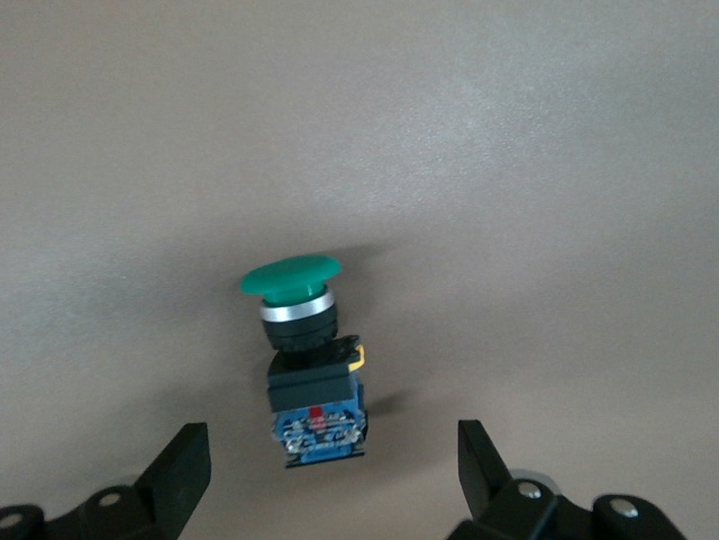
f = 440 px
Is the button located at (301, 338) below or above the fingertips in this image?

above

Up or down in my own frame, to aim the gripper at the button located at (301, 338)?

up

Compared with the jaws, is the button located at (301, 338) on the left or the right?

left

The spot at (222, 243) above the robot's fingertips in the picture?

yes

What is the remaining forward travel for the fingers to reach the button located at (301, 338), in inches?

roughly 0.4 in

